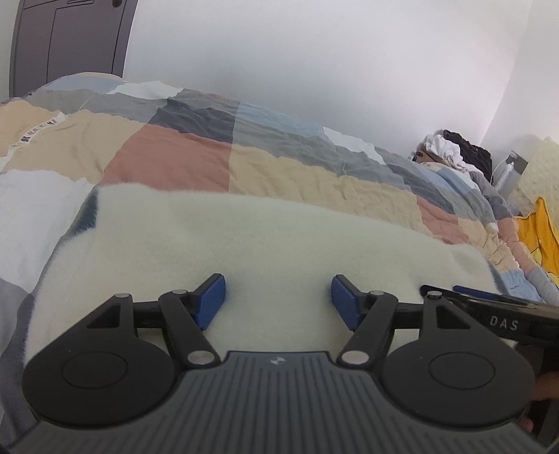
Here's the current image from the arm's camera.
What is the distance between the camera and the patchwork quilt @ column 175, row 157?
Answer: Approximately 38.0 cm.
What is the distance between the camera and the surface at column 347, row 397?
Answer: Approximately 4.8 cm.
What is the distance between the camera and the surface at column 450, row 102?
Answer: Approximately 124.0 cm.
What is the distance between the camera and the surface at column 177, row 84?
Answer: Approximately 104.3 cm.
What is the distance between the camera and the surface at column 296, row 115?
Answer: Approximately 122.3 cm.
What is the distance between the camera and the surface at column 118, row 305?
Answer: Approximately 8.3 cm.
